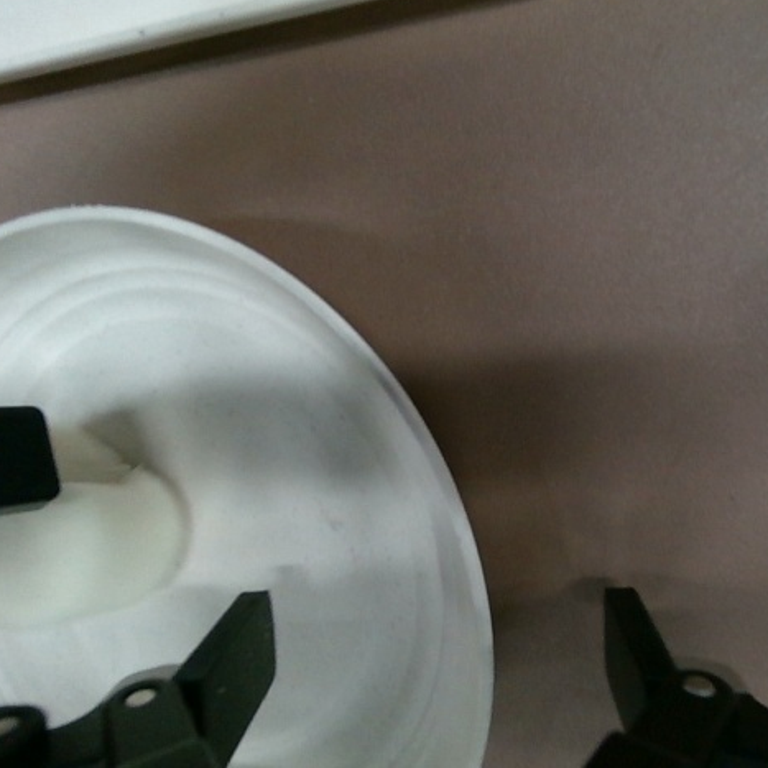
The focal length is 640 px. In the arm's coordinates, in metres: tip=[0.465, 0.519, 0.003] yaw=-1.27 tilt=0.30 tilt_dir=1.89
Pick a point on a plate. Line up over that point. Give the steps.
Plate: at (153, 336)
Where the gripper would land: (439, 607)
Error right in the image ≈ -0.080 m
Error up in the image ≈ 0.071 m
Image right, in the arm's axes = (cos(yaw), sin(yaw)) = (cos(-1.27), sin(-1.27)) = (0.296, -0.955)
Image up, in the arm's axes = (-sin(yaw), cos(yaw)) = (0.955, 0.296)
Move = error right * image right + error up * image up = -0.080 * (0.296, -0.955) + 0.071 * (0.955, 0.296) = (0.044, 0.097) m
Target = tip + move = (0.465, 0.519) + (0.044, 0.097) = (0.509, 0.616) m
Length of the move = sqrt(0.044^2 + 0.097^2) = 0.107 m
Already lined up (within 0.02 m)? 0.107 >= 0.02, so no
